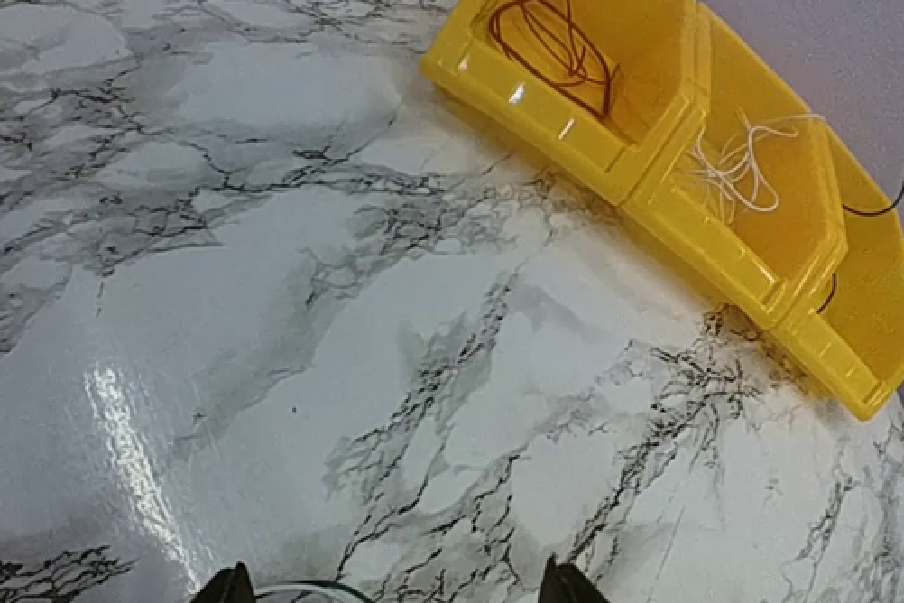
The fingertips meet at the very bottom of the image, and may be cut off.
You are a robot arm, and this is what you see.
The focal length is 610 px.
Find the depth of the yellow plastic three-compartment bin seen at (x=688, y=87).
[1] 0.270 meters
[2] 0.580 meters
[1] 0.270 meters
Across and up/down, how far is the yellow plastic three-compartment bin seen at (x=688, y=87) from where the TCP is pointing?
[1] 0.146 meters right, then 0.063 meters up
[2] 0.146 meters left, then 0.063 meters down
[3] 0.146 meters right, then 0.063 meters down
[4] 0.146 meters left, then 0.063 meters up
[1] 0.146 meters right, then 0.063 meters up
